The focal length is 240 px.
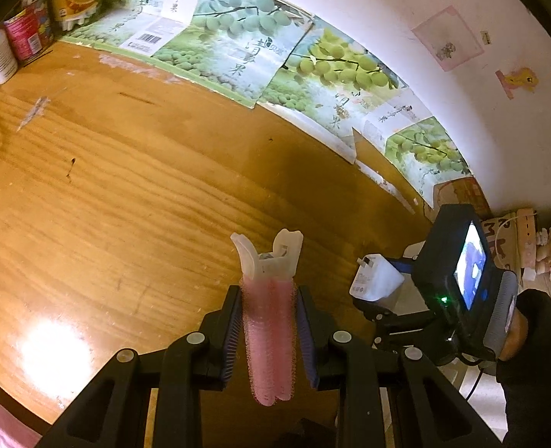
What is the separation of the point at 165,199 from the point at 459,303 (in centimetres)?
25.1

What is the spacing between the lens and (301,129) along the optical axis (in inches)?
11.01

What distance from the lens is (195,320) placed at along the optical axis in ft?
0.635

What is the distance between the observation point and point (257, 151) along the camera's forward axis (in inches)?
9.82

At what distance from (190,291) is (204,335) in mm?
135

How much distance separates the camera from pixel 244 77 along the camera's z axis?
0.849 ft

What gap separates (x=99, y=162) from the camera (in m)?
0.176

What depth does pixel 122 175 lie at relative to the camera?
18.5 centimetres

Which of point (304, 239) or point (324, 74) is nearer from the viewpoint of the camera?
point (304, 239)

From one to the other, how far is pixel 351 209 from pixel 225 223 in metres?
0.163

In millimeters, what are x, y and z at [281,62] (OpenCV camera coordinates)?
(10, -231, 282)

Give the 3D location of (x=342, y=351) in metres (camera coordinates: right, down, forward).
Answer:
(0.023, 0.042, 0.069)

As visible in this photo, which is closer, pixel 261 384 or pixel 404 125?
pixel 261 384

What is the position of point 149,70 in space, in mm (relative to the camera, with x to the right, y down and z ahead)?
(-147, -186, 209)

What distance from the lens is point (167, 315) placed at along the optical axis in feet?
0.602

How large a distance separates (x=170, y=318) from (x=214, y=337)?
13.7 cm

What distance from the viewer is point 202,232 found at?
211mm

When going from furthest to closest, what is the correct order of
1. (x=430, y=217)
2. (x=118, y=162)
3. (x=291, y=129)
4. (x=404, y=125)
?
(x=430, y=217), (x=404, y=125), (x=291, y=129), (x=118, y=162)

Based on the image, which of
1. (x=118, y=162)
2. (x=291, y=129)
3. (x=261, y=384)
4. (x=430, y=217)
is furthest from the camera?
(x=430, y=217)

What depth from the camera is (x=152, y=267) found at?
0.611 ft

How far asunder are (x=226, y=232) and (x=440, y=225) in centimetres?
18.6

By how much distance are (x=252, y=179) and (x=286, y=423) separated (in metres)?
0.287

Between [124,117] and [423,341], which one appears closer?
[423,341]
